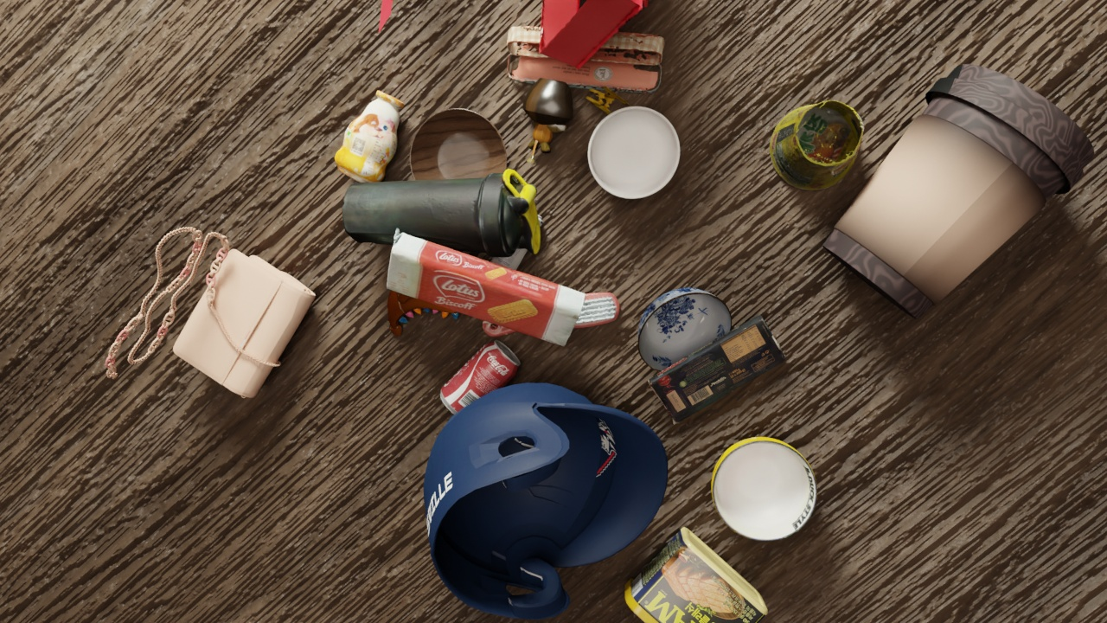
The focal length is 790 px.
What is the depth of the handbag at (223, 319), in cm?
93.5
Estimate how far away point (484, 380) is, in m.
0.942
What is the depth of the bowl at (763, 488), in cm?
92.9
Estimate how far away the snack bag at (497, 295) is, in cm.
90.6
